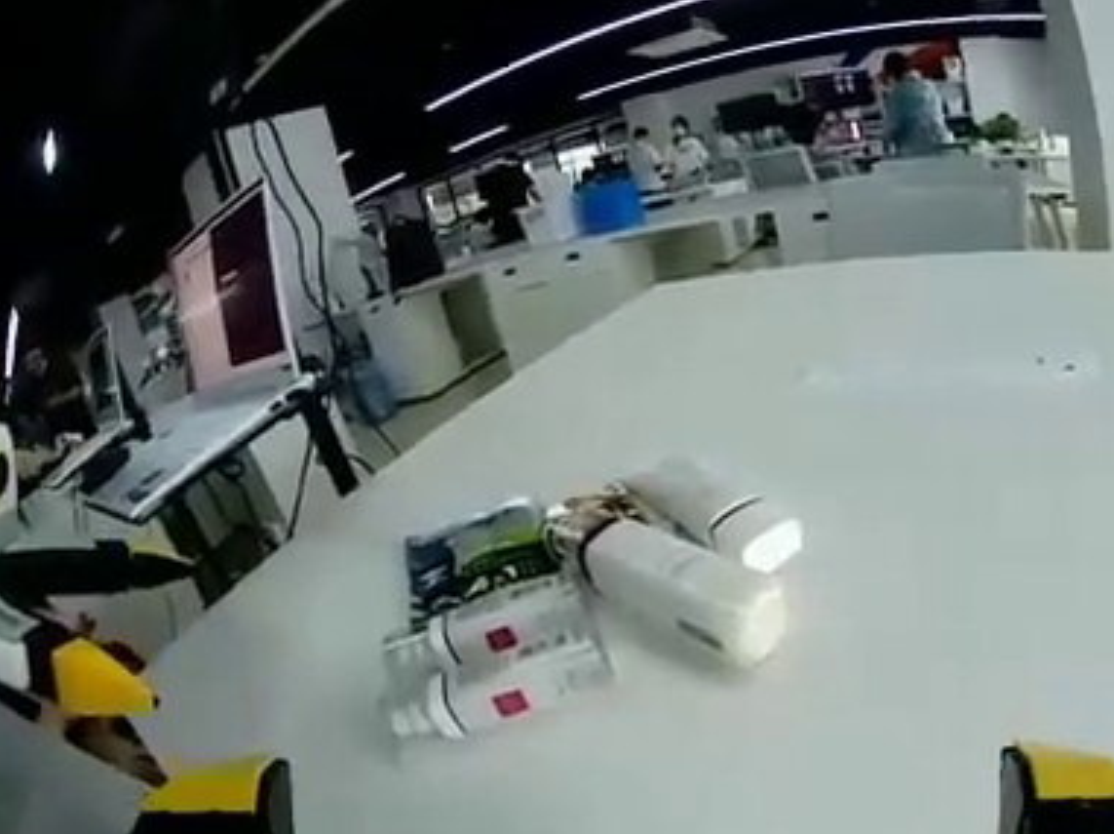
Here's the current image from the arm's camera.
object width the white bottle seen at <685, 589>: 4.4 centimeters.
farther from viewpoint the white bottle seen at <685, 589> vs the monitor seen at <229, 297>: The monitor.
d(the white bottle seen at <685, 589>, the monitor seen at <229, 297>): 67.7 centimeters.
